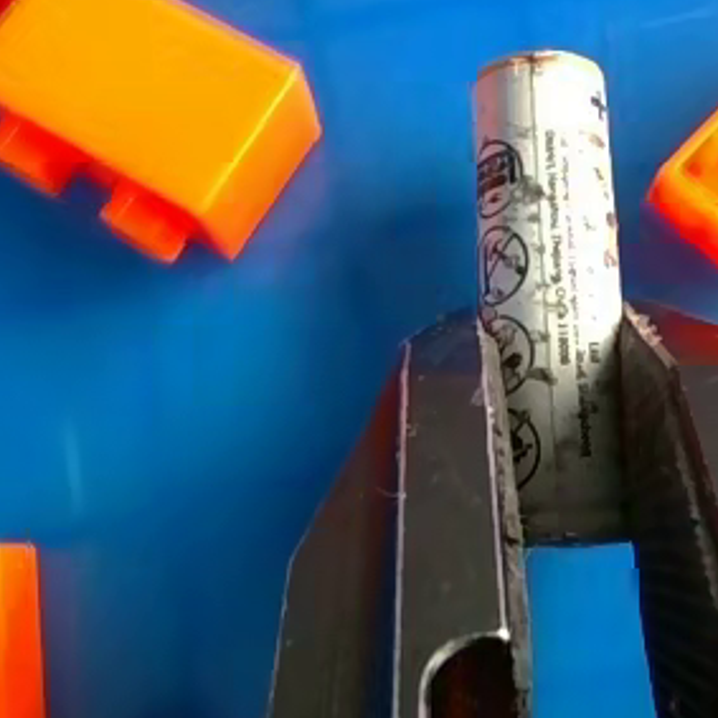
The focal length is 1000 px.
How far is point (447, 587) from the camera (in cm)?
6.2
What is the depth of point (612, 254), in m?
0.10
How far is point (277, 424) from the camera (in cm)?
11.2
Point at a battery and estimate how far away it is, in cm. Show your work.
Position in the image: (546, 214)
Edges: (541, 51), (559, 543)
Apparent span = √((559 − 541)² + (543 − 51)²) = 492 px
True span ≈ 4.7 cm
Depth = focal length × true span ÷ apparent span = 1000 × 4.7 ÷ 492 = 9.6 cm
